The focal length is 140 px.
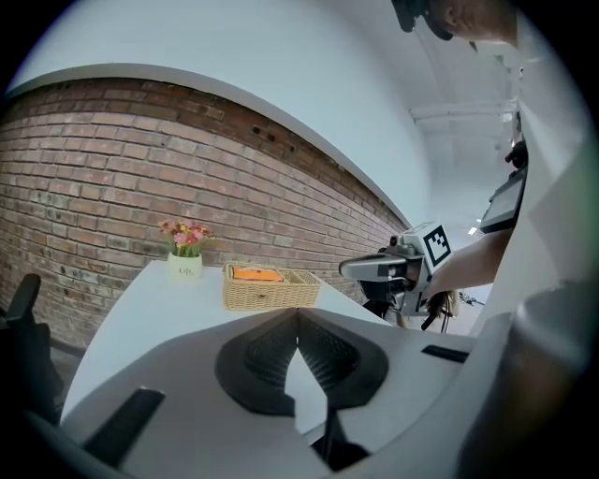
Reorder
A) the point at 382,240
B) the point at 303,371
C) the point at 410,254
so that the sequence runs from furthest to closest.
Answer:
the point at 382,240
the point at 303,371
the point at 410,254

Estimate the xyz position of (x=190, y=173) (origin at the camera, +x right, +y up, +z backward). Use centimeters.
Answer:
(-40.7, 25.3, -42.8)

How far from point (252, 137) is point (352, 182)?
712mm

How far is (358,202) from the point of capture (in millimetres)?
1020

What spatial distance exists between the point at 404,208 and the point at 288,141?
1.32m

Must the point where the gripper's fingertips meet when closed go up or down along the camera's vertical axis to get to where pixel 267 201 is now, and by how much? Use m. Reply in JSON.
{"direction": "up", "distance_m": 0.233}

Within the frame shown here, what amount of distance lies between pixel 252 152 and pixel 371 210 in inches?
40.94

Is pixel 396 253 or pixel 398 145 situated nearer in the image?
pixel 396 253

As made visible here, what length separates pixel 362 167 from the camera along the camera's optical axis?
2.470 feet

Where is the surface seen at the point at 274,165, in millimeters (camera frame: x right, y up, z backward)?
(-110, 350, -606)

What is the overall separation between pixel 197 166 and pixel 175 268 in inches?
14.90

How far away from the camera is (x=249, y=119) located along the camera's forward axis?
0.48 m

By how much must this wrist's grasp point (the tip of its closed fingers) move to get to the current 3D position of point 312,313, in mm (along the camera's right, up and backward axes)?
(2, -2, 11)

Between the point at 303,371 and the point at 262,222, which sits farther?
the point at 262,222

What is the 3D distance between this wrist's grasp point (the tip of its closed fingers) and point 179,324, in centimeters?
31.4

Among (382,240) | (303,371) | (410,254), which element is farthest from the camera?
(382,240)

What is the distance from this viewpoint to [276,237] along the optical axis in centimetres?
70.1

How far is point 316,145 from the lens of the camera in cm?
63.4

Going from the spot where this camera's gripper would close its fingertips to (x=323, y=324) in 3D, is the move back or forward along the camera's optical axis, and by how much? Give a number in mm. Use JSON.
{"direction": "back", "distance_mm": 28}

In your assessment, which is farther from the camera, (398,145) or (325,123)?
(398,145)

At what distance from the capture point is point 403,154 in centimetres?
106.1

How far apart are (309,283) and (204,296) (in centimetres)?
32.0

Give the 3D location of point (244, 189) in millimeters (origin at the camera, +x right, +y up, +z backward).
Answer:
(-228, 217, -562)

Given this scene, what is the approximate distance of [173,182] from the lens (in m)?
0.40

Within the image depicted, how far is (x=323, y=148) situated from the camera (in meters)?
0.64

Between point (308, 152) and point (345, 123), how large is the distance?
0.27m

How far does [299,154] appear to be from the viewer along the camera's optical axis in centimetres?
66.0
